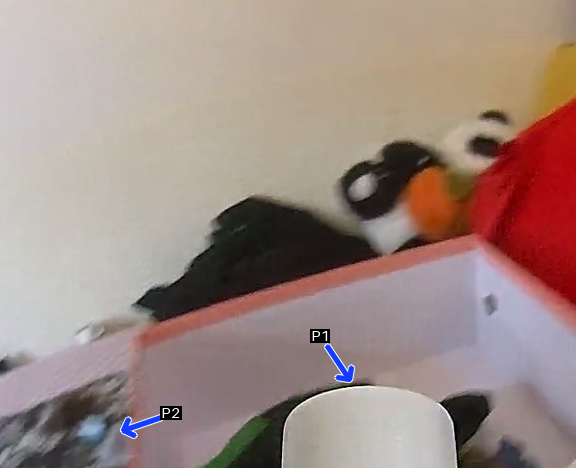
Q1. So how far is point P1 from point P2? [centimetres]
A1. 25 cm

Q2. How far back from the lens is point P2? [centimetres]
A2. 51 cm

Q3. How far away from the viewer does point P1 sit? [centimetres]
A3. 52 cm

